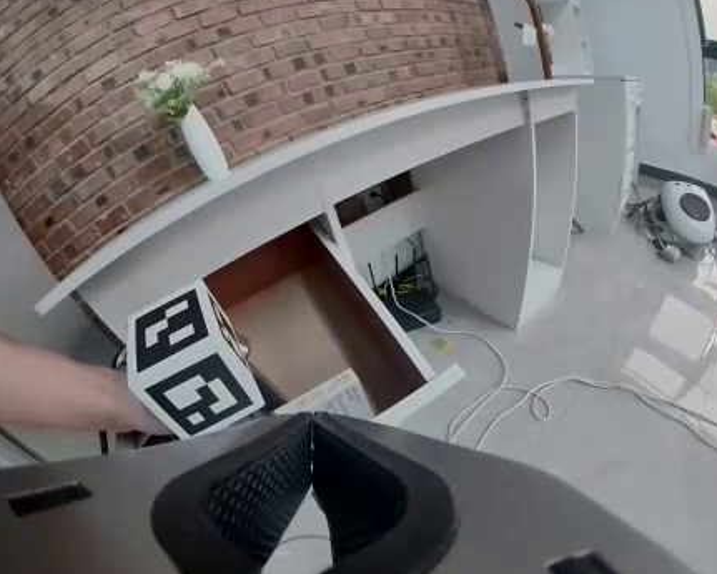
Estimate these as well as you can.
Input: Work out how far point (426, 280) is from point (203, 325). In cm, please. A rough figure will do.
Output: They're about 106 cm apart.
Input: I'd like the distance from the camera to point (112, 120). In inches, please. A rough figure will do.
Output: Depth: 16 in.
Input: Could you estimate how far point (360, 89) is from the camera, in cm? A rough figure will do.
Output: It's 76 cm away.
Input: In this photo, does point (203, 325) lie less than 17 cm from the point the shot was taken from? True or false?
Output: true
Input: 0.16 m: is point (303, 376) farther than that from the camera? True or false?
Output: true
